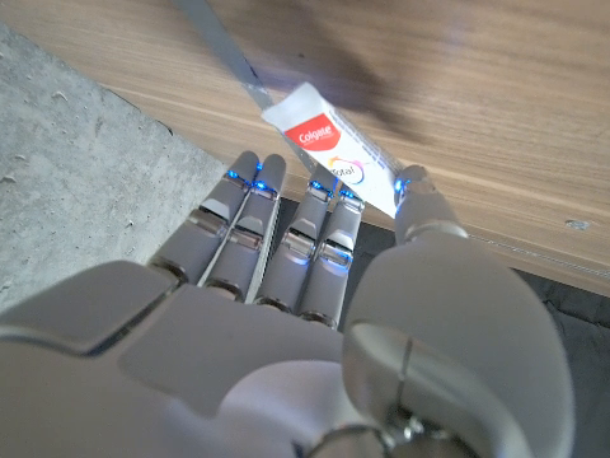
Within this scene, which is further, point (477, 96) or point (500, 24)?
point (477, 96)

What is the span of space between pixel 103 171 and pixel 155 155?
7.9cm

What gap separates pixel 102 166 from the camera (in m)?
0.357

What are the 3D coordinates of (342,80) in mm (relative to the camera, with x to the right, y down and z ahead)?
(21, -75, 155)

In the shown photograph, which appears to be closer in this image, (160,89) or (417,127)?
(417,127)

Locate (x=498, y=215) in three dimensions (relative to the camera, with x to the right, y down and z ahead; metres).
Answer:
(0.207, -0.013, 0.290)

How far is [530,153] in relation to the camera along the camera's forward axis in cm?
15.7

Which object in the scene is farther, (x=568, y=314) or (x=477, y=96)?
(x=568, y=314)

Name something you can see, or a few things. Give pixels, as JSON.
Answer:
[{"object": "red label", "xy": [328, 143]}]

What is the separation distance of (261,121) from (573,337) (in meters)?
0.911

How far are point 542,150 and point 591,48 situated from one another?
7.5 cm

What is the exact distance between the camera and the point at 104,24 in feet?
0.620

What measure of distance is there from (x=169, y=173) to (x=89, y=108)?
141 mm

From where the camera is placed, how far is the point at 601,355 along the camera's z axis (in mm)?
662

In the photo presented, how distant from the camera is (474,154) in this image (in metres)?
0.182

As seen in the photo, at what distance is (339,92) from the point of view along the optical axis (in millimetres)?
167

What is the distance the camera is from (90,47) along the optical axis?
0.234m

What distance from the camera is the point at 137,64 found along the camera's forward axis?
0.758 feet
